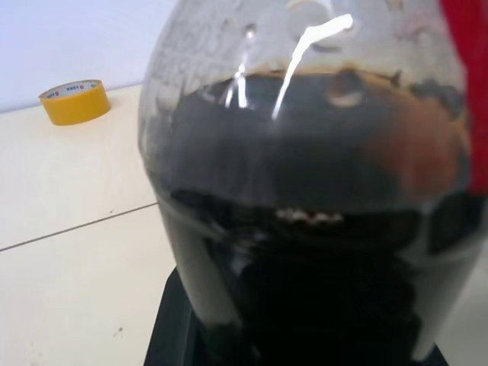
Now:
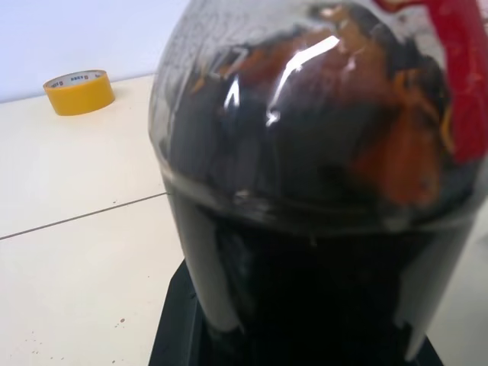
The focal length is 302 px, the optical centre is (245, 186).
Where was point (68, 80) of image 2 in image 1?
[64, 90]
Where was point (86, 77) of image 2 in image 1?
[82, 87]
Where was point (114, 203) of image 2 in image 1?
[111, 212]
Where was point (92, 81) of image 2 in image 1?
[88, 91]
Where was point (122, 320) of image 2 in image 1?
[120, 329]
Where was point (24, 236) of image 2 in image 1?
[22, 247]
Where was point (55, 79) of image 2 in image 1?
[51, 90]
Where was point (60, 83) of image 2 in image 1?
[56, 93]
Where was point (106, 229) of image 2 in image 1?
[102, 238]
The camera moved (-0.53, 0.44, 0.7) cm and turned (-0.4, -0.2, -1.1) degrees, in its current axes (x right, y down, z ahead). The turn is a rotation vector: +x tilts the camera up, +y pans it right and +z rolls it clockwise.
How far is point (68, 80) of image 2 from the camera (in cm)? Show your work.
Match in image 1: (64, 90)
Lens distortion: small
Corrected for the turn = (64, 90) rotated by (0.4, 0.2, 1.1) degrees = (67, 84)
Parallax in y = 84 − 80 = 4 px, too small to triangulate
Estimated depth ≈ 43.1 cm
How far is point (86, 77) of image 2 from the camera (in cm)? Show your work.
Match in image 1: (82, 87)
Lens distortion: small
Corrected for the turn = (82, 87) rotated by (0.4, 0.2, 1.1) degrees = (85, 82)
Parallax in y = 82 − 77 = 5 px, too small to triangulate
Estimated depth ≈ 44.1 cm
